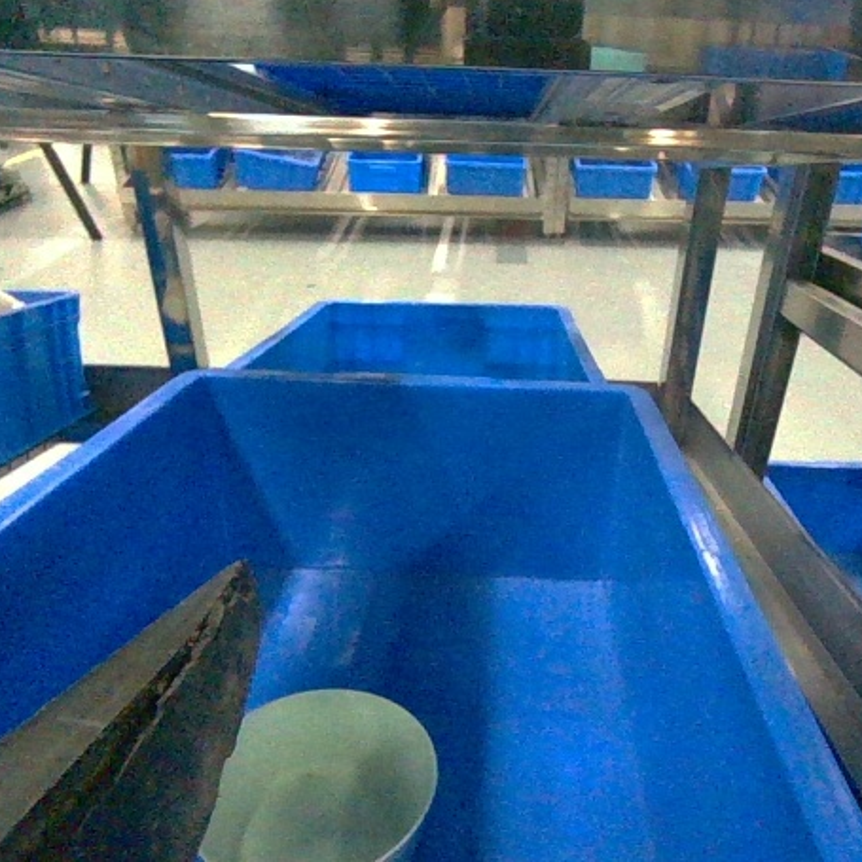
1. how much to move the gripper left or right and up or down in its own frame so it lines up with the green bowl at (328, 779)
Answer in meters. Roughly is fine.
0.11 m left, 0.32 m down
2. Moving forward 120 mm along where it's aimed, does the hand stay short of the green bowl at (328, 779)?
yep
